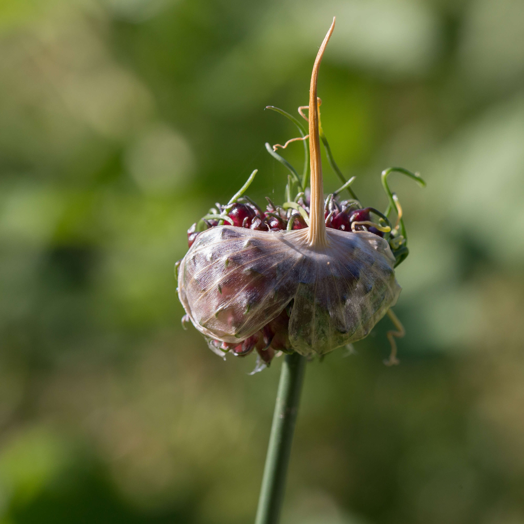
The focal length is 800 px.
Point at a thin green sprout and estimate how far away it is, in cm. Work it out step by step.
Position in the image: (328, 149)
Opposite edges: (305, 105), (357, 199)
Apparent span = sqrt((357 - 305)^2 + (199 - 105)^2) = 107 px
True span ≈ 1.4 cm
Depth = focal length * true span / apparent span = 800 * 1.4 / 107 = 10.5 cm
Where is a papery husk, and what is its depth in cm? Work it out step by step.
Position in the image: (283, 276)
Opposite edges: (178, 282), (400, 289)
Apparent span = sqrt((400 - 178)^2 + (289 - 282)^2) = 222 px
True span ≈ 2.7 cm
Depth = focal length * true span / apparent span = 800 * 2.7 / 222 = 9.7 cm
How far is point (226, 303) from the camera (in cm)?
9.8
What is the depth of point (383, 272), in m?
0.099
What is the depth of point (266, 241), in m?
0.098
